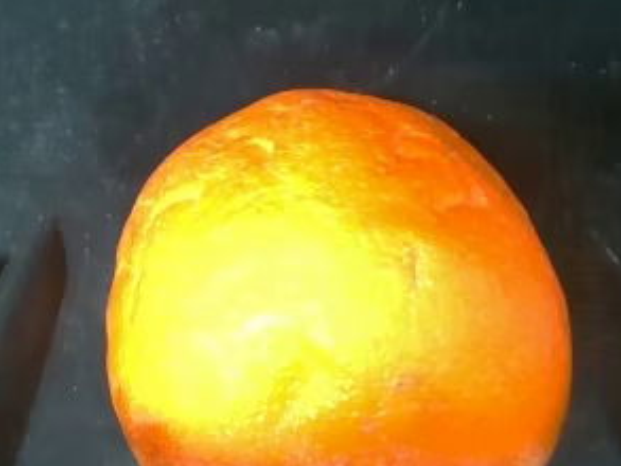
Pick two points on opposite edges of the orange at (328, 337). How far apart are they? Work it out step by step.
Actual size ≈ 6.1 cm
Opposite edges: (128, 438), (534, 235)
Size in the image = sqrt((534 - 128)^2 + (438 - 235)^2) = 454 px
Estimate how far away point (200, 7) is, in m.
0.12
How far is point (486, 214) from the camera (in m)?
0.09
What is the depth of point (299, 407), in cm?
8.0
